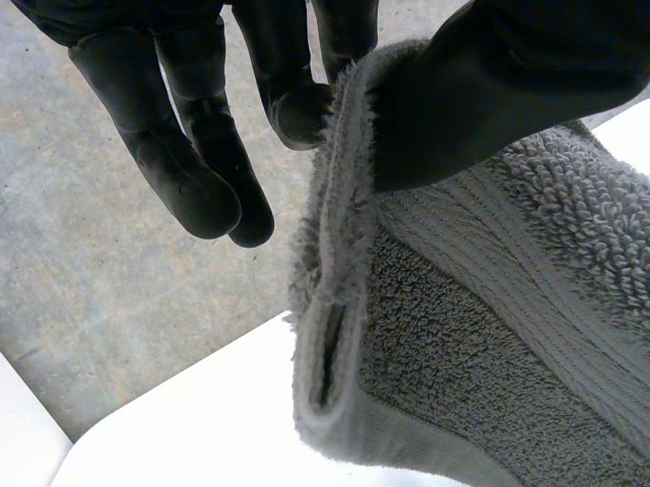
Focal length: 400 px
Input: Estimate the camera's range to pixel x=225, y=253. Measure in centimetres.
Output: Roughly 61.6 cm.
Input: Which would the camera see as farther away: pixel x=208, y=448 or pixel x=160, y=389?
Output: Pixel x=160, y=389.
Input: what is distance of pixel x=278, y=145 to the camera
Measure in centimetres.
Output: Roughly 62.0 cm.
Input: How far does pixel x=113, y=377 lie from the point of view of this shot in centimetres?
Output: Roughly 59.1 cm.
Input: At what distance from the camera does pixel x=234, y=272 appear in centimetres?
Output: Roughly 62.3 cm.
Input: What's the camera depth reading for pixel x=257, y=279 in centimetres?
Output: Roughly 63.5 cm.
